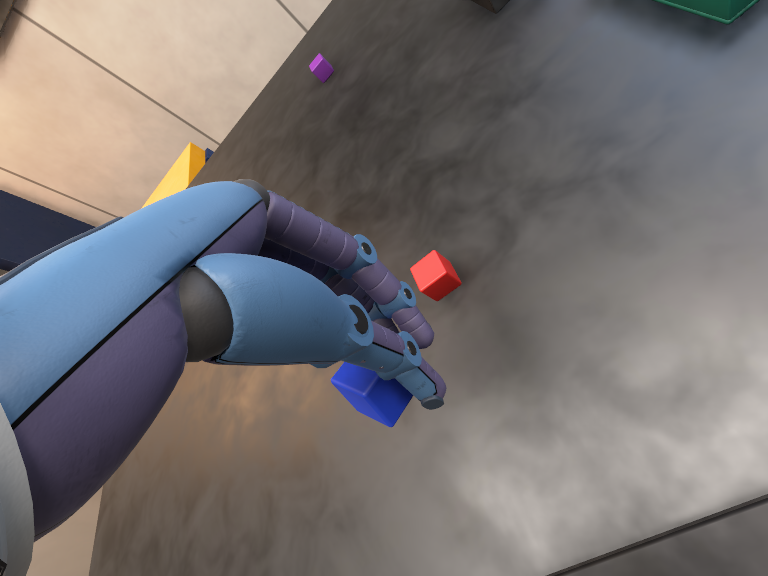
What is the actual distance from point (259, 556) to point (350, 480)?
133mm

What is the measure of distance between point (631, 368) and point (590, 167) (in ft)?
0.495

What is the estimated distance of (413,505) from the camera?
27.2 centimetres

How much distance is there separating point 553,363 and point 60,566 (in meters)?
2.179

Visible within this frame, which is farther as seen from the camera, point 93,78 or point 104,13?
point 93,78

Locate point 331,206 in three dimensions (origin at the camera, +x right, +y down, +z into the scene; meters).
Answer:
(-0.069, -0.107, 0.482)

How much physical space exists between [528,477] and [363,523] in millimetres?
141

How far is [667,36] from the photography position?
0.900 ft

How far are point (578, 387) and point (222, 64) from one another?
168.7 centimetres

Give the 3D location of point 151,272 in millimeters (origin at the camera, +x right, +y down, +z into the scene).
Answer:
(-47, -3, 74)

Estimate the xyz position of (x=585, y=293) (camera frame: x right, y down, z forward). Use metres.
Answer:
(0.136, 0.004, 0.248)

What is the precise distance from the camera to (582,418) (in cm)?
22.4

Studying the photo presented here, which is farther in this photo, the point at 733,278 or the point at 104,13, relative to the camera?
the point at 104,13

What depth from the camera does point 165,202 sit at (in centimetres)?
9.5

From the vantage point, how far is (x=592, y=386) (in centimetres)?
22.7

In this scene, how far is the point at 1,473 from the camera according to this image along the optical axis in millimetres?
48

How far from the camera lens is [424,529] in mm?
261

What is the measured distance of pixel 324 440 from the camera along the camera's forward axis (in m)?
0.349

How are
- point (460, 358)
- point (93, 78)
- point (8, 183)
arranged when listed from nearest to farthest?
point (460, 358), point (93, 78), point (8, 183)

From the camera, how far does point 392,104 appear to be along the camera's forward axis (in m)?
0.475

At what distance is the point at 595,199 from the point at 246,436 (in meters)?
0.424

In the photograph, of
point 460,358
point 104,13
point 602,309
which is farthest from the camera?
point 104,13

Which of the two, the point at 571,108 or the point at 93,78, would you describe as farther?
the point at 93,78
